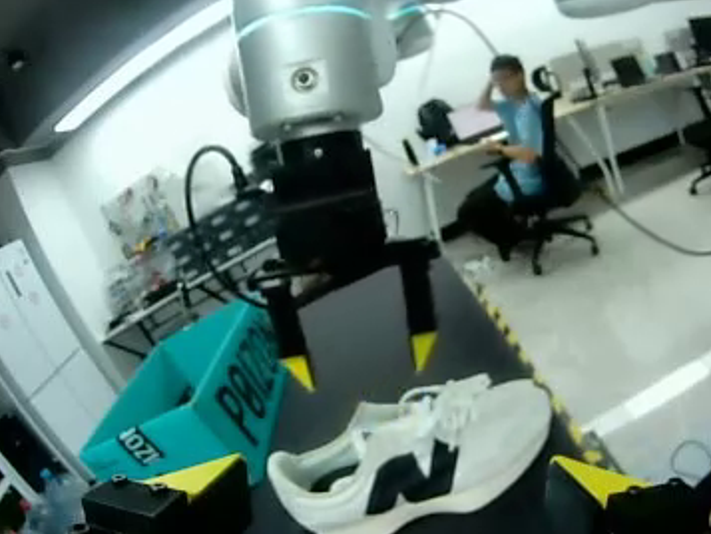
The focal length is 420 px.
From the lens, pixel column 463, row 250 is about 123.3in away.
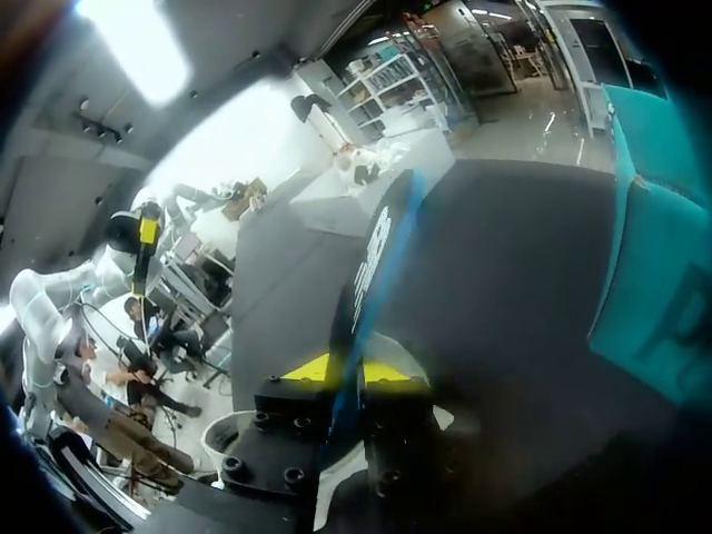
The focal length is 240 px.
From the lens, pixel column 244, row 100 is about 133.3in away.
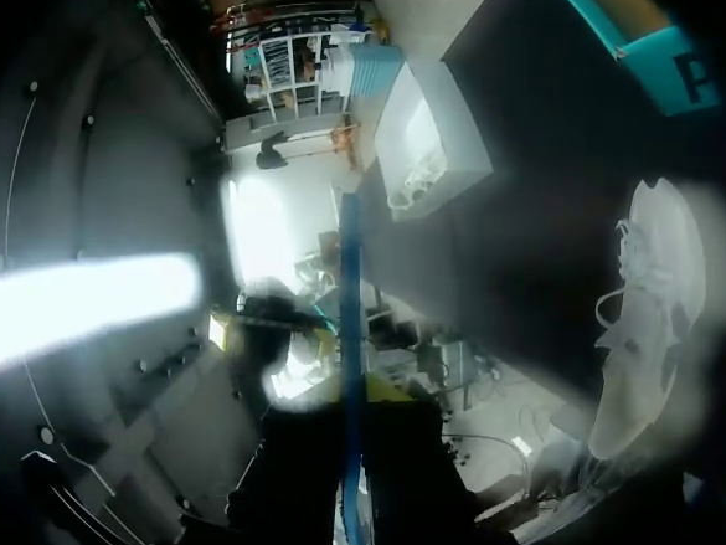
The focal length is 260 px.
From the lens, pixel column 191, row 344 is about 130.9in away.
